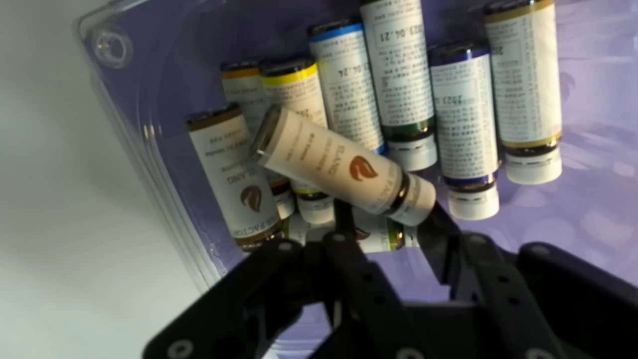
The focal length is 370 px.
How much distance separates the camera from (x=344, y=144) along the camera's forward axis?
0.453 feet

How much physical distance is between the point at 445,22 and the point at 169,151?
0.501 ft

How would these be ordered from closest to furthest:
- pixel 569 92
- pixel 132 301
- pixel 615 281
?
pixel 615 281
pixel 569 92
pixel 132 301

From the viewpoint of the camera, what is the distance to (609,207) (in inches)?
7.18

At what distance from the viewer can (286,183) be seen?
0.17m

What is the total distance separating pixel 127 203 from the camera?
219mm

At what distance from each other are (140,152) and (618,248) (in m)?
0.26

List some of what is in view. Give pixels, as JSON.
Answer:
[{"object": "clear box", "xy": [159, 184]}]

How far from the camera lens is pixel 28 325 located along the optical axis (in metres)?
0.27

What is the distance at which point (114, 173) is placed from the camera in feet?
0.70

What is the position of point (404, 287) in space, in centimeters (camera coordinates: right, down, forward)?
(4.6, 5.9, 20.2)

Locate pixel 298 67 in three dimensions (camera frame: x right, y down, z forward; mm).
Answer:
(-9, -45, 144)

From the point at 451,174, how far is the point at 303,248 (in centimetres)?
8.1

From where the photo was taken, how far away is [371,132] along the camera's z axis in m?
0.16

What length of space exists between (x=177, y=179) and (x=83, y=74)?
0.07 metres

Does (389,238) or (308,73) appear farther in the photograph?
(389,238)

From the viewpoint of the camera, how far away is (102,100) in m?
0.20

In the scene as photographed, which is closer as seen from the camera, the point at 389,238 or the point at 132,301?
the point at 389,238
